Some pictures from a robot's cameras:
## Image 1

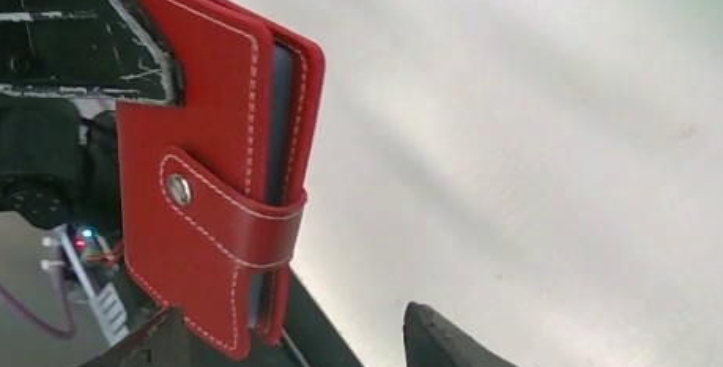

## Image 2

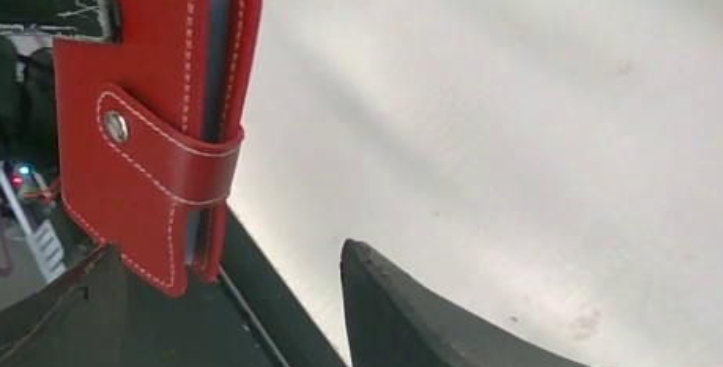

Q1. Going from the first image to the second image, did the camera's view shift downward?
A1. yes

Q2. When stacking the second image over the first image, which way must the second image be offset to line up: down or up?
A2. down

